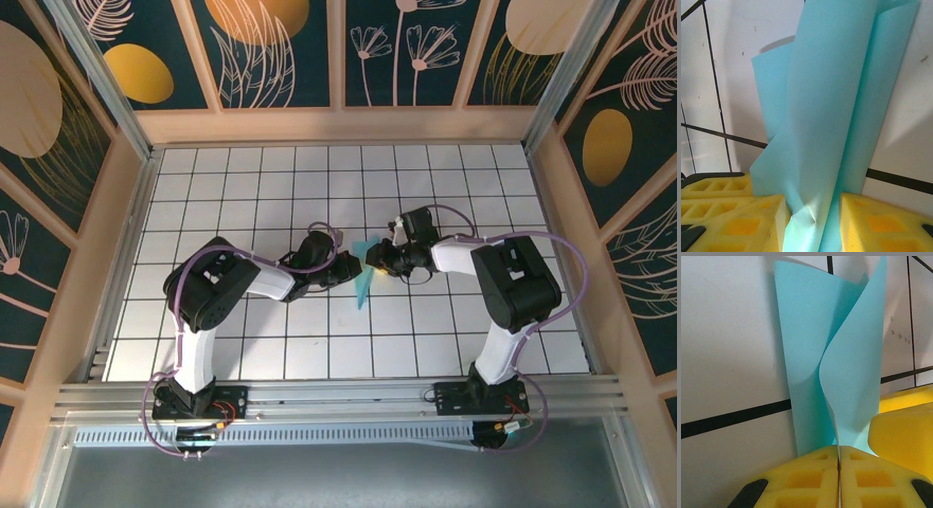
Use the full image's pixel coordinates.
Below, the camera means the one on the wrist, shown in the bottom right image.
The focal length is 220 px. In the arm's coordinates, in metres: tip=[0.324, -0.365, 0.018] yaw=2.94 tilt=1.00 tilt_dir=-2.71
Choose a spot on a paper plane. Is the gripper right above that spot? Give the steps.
Paper plane: at (847, 363)
Where the gripper would land: (821, 451)
Gap right in the picture ≈ 0.009 m
Gap up in the picture ≈ 0.040 m
Picture right, in the arm's axes = (cos(yaw), sin(yaw)) = (cos(2.94), sin(2.94)) = (-0.980, 0.200)
Picture up, in the arm's axes = (-sin(yaw), cos(yaw)) = (-0.200, -0.980)
Move = gap right × picture right + gap up × picture up = 0.009 × (-0.980, 0.200) + 0.040 × (-0.200, -0.980) = (-0.017, -0.037) m
Target = tip + move = (0.324, -0.365) + (-0.017, -0.037) = (0.307, -0.402) m
Length of the move = √((-0.017)² + (-0.037)²) = 0.041 m
Lined up (within 0.02 m)? 0.041 ≥ 0.02, so no
